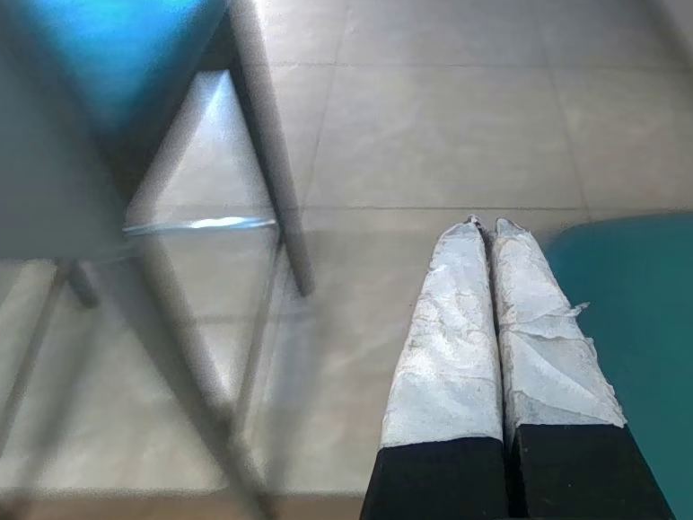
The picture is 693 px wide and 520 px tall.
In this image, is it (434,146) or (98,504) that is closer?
(98,504)

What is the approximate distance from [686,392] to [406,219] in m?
0.961

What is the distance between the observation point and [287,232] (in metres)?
0.958

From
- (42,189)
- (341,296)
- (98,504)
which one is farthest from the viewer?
(341,296)

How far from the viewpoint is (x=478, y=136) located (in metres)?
1.372

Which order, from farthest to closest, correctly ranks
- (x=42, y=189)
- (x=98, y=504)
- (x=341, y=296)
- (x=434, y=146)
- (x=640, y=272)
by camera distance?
(x=434, y=146) → (x=341, y=296) → (x=98, y=504) → (x=42, y=189) → (x=640, y=272)

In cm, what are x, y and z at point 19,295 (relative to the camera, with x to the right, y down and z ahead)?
(-58.0, 6.4, 114.0)

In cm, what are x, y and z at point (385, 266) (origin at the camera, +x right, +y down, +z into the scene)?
(7.7, 1.3, 111.5)

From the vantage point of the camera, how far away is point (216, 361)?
1.007m

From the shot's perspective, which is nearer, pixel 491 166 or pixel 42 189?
pixel 42 189

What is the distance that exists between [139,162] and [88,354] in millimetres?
693

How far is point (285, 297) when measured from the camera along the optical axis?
1.084 m

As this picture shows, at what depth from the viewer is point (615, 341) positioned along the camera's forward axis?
26.5cm

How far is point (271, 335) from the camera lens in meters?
1.031

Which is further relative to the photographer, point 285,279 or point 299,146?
point 299,146

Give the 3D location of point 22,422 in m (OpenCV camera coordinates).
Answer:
(-0.487, 0.249, 0.960)

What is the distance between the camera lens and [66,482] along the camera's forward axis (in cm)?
88.5

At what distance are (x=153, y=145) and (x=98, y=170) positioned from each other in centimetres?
9.3

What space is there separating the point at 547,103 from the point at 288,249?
84.9 cm

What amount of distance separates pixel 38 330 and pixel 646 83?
1.475m

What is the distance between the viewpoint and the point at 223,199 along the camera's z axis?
128.8 centimetres

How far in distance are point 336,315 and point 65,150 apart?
2.356ft

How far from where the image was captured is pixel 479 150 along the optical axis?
1.334 meters
